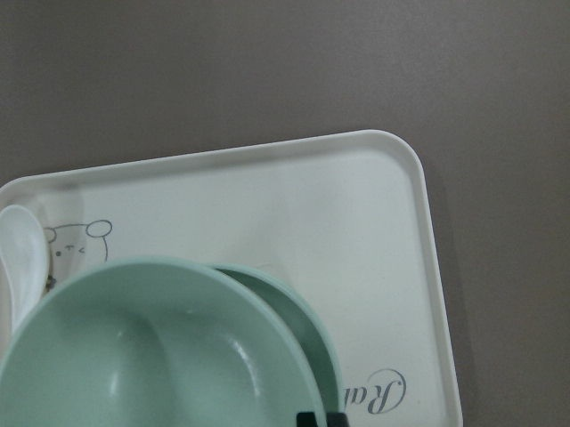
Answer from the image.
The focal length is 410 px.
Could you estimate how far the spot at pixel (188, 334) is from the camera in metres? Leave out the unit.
0.203
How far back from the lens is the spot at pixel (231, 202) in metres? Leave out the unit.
0.288
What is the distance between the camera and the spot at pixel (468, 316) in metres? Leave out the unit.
0.269
